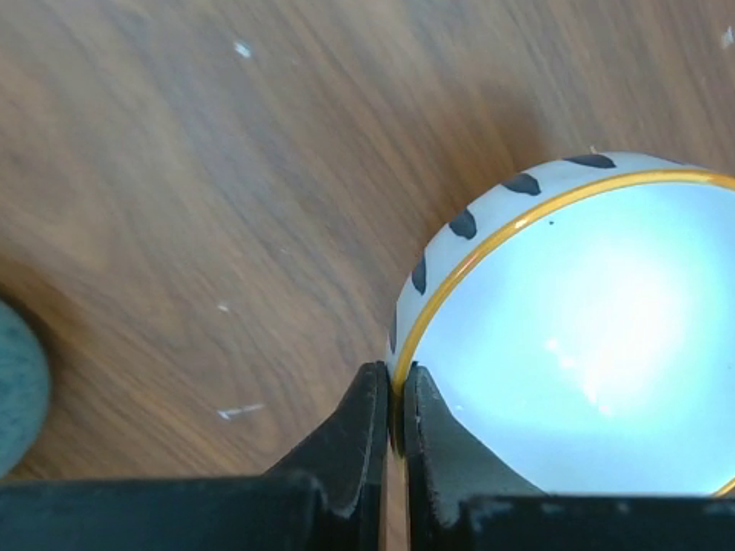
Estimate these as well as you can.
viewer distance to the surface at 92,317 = 30.9 centimeters
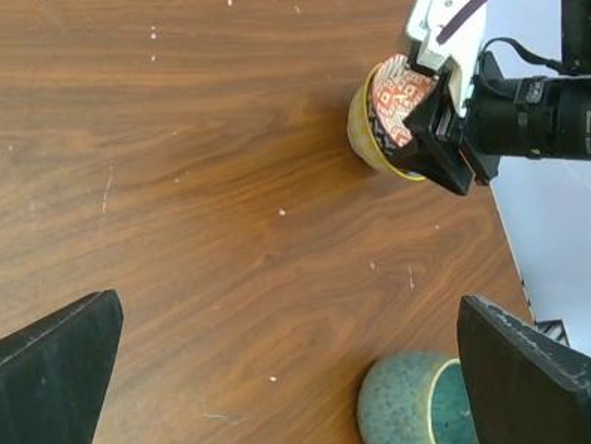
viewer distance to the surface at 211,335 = 44.1 centimeters
